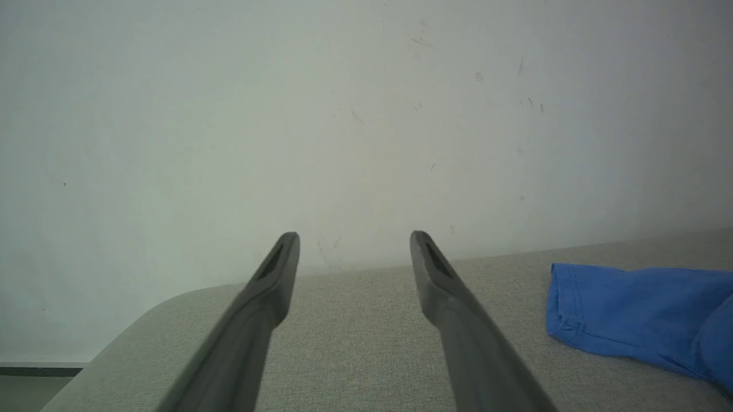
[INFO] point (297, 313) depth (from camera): 14.1 in.
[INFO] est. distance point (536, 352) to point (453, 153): 12.0 in.
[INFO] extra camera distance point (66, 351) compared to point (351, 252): 5.9 in.
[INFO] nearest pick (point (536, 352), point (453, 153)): Point (536, 352).
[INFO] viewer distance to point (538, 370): 8.6 in.
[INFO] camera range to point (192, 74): 16.9 in.
